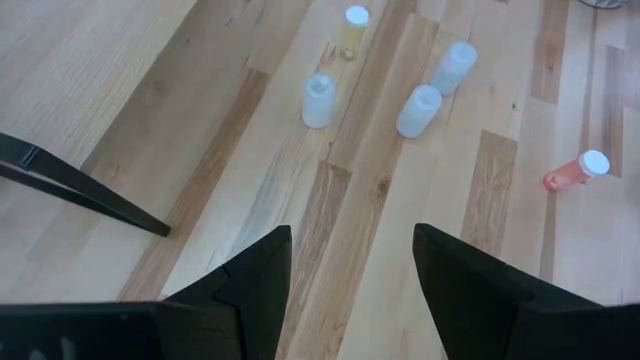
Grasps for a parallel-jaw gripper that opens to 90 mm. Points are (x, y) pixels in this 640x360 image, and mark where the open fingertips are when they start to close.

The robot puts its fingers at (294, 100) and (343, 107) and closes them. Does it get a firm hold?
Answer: Yes

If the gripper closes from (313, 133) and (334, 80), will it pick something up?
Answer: Yes

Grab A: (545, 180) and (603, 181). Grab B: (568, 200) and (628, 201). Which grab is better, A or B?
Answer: A

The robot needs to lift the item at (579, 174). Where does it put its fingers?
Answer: [[558, 154], [585, 192]]

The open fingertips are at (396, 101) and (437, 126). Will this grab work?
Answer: Yes

